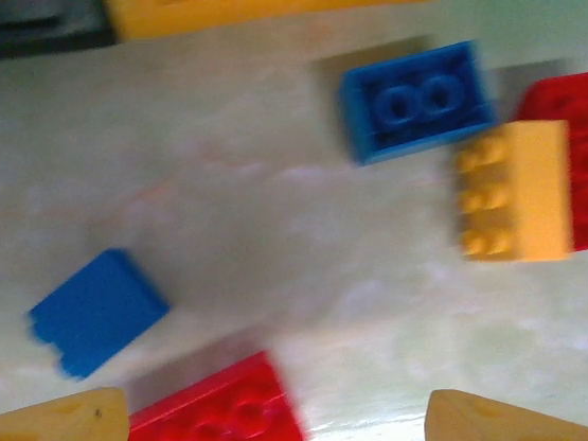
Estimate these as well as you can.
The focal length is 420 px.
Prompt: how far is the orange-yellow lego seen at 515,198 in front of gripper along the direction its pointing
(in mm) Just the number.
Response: 64

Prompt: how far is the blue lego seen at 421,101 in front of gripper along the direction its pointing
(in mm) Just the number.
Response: 91

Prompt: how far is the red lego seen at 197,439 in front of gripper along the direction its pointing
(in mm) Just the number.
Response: 25

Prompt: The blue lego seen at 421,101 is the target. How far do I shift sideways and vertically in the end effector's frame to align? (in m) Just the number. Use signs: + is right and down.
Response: 0.05, -0.05

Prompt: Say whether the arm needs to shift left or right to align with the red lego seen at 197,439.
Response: left

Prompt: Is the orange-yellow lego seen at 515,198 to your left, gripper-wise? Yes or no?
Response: no

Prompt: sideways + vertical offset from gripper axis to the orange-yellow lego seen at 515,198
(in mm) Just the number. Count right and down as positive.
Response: 80, -21

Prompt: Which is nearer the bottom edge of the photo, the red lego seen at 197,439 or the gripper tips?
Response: the red lego seen at 197,439

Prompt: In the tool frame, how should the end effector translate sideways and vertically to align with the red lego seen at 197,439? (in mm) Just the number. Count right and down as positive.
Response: -27, 54

